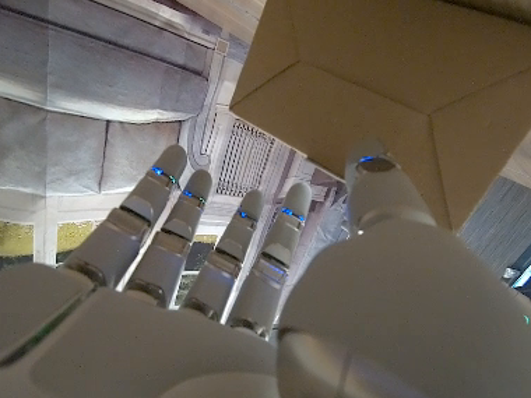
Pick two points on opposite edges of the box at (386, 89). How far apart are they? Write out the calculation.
Physical span ≈ 14.2 cm
Endpoints: (253, 42), (522, 137)
Span in the image = √((522 - 253)² + (137 - 42)²) = 285 px
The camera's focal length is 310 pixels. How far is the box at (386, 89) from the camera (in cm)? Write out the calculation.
Distance = focal length · physical span / span in the image = 310 · 14.2 / 285 = 15.4 cm
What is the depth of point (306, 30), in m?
0.172
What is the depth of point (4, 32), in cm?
48.2
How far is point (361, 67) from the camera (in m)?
0.160
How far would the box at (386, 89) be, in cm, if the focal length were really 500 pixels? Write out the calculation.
Distance = focal length · physical span / span in the image = 500 · 14.2 / 285 = 24.9 cm
